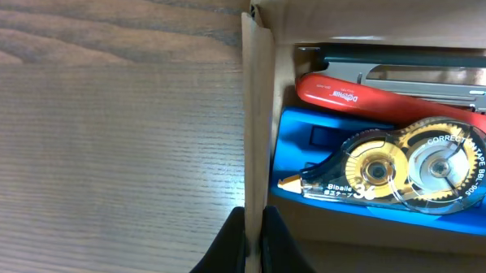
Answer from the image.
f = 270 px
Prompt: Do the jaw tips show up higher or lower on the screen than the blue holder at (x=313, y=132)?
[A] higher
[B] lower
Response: [B] lower

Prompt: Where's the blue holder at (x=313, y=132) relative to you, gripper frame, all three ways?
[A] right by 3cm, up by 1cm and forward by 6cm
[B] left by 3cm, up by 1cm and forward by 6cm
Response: [A] right by 3cm, up by 1cm and forward by 6cm

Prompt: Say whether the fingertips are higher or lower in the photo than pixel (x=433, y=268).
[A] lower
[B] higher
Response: [B] higher

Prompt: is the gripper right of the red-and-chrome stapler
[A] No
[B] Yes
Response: [A] No

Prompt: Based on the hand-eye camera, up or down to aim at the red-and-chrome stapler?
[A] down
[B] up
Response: [B] up

